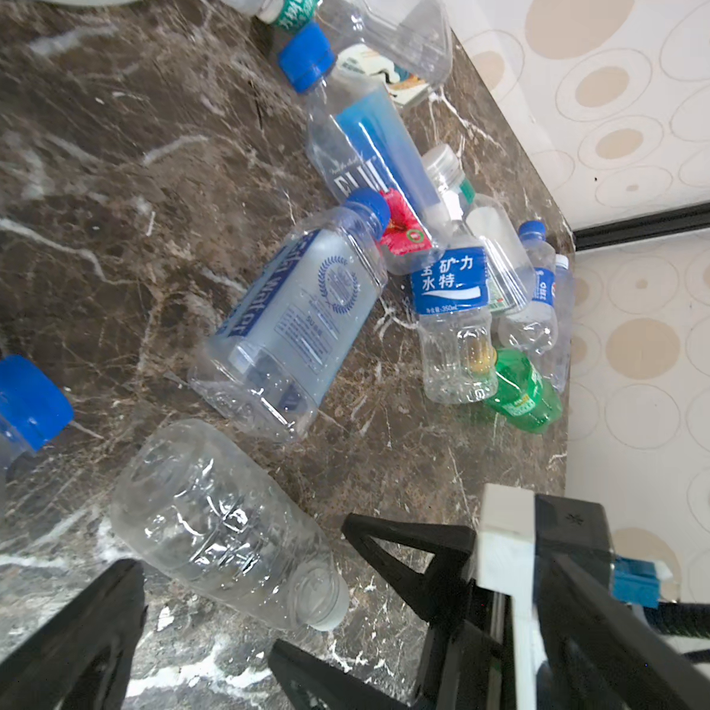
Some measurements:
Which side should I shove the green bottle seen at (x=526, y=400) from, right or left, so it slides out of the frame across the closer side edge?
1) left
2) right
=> 1)
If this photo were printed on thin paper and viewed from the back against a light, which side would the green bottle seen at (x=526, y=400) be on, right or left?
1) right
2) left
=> 2)
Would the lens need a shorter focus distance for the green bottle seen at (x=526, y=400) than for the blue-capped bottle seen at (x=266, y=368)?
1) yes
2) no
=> 2)
